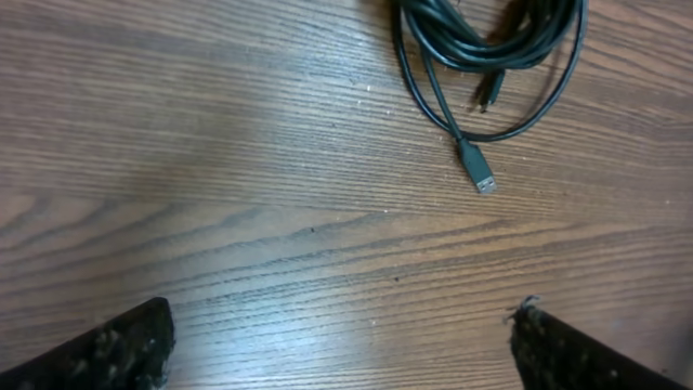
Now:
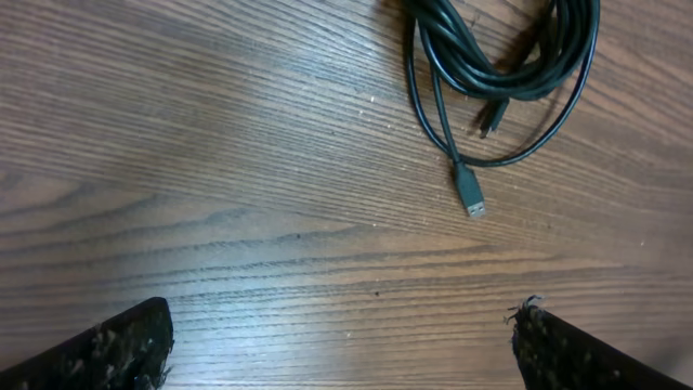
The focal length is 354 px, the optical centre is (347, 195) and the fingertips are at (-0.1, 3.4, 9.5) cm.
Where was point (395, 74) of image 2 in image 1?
[388, 60]
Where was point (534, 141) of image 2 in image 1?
[536, 110]
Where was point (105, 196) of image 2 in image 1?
[127, 210]
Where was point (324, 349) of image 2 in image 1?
[351, 338]
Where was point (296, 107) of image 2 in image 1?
[295, 105]
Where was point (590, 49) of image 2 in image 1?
[582, 9]
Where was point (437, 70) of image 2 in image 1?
[427, 50]
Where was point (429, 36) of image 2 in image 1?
[414, 18]
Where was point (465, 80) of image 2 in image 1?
[455, 56]
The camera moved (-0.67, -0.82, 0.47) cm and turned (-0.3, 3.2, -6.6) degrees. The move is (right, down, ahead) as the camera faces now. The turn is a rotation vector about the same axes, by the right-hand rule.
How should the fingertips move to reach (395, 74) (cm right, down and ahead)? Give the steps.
In image 1: (388, 60)
Lens distortion: small
Without the rotation = (388, 60) rotated by (0.3, -3.2, 6.6) degrees = (383, 63)
Parallax in x = 383 - 395 = -12 px
Pixels from centre = 383 - 347 = 36 px
Depth = (focal length * move right - pixels from centre * move ahead) / parallax = (354 * (-0.67) - 36 * 0.47) / (-12) = (-237.18 - 16.92) / (-12) = -254.1 / (-12) = 21.2 cm
Right of the camera = (x - centre x) * depth / focal length = (395 - 347) * 21.2 / 354 = 2.9 cm
Down from the camera = (y - centre y) * depth / focal length = (74 - 195) * 21.2 / 354 = -7.2 cm
Offset = (right, down, depth) - fingertips = (2.9, -7.2, 21.2) - (-0.1, 3.4, 9.5) = (3.0, -10.6, 11.7) cm
Between the fingers? no
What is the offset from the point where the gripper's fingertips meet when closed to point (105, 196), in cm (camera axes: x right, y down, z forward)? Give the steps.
In image 1: (127, 210)
Lens distortion: small
Without the rotation = (127, 210) rotated by (0.3, -3.2, 6.6) degrees = (98, 181)
Parallax in y = 181 - 196 = -15 px
Pixels from centre = 181 - 195 = -14 px
Depth = (focal length * move down - pixels from centre * move ahead) / parallax = (354 * (-0.82) - (-14) * 0.47) / (-15) = (-290.28 - (-6.58)) / (-15) = -283.7 / (-15) = 18.9 cm
Right of the camera: about -13.1 cm
Down from the camera: about 0.1 cm
Offset = (right, down, depth) - fingertips = (-13.1, 0.1, 18.9) - (-0.1, 3.4, 9.5) = (-13.0, -3.3, 9.4) cm
Between the fingers? no
